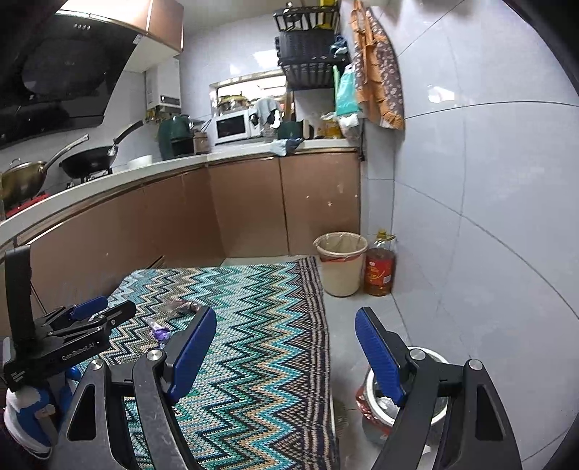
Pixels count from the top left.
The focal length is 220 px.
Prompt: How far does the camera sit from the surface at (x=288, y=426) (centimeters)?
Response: 21.3cm

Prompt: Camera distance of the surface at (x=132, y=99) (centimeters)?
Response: 104.3cm

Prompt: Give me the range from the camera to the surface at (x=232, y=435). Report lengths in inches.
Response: 8.1in

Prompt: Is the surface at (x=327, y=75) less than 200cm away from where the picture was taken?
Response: Yep

